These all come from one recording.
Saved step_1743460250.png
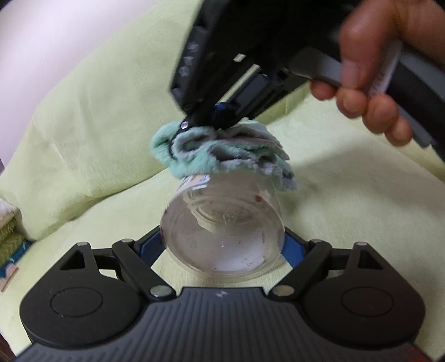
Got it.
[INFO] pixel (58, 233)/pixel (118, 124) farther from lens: pixel (58, 233)
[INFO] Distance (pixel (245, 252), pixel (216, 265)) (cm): 2
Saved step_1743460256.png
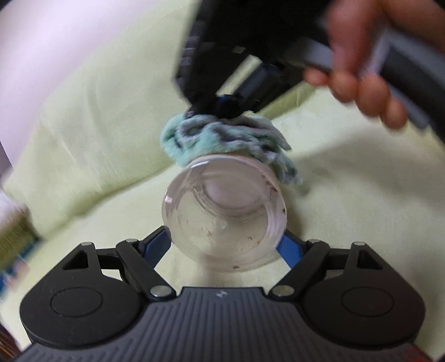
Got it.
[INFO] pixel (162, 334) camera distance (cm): 4
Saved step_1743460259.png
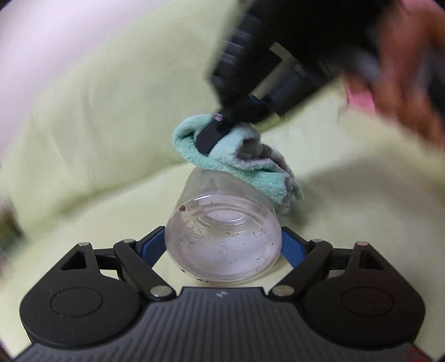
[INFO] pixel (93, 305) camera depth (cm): 5
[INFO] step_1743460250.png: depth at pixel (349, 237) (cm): 19
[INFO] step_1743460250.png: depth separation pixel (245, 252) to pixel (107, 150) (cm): 54
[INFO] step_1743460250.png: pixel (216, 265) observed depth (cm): 14
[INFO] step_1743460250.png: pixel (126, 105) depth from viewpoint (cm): 61
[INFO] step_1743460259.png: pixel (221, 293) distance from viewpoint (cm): 6
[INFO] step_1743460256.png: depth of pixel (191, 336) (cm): 4
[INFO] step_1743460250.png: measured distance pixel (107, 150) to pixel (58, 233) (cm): 53
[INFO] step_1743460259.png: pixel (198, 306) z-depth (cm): 6
